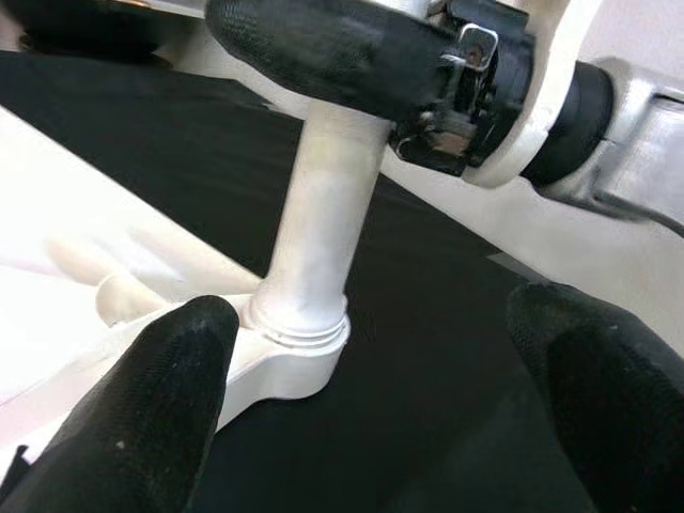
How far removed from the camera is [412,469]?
23.6 cm

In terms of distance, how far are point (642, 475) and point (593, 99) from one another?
0.431ft

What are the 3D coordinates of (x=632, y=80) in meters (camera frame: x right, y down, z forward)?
(0.100, -0.061, 0.150)

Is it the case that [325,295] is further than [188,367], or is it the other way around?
[325,295]

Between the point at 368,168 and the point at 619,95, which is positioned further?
the point at 368,168

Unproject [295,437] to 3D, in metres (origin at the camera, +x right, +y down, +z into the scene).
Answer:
(-0.027, 0.097, 0.231)

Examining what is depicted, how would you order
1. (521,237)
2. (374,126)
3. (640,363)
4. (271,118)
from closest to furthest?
1. (640,363)
2. (374,126)
3. (521,237)
4. (271,118)

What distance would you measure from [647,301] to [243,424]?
41.6 cm

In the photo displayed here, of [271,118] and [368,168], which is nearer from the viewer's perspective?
[368,168]

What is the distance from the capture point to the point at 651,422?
0.061 meters

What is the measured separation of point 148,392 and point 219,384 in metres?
0.020

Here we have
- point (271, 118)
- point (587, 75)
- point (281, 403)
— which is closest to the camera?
point (587, 75)

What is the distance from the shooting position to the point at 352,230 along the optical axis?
22.6cm

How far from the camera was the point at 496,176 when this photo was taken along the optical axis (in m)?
0.162

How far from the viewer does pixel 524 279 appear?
0.488m

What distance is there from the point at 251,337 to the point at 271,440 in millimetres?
55

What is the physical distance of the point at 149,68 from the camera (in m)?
0.827

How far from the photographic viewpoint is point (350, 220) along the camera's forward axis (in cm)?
22.1

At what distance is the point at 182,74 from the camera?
845mm

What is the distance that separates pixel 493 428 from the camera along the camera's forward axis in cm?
27.9

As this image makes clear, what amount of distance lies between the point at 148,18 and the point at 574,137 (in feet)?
3.069

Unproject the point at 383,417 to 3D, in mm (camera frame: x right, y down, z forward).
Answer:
(23, 97, 260)

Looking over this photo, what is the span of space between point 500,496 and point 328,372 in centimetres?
11.7
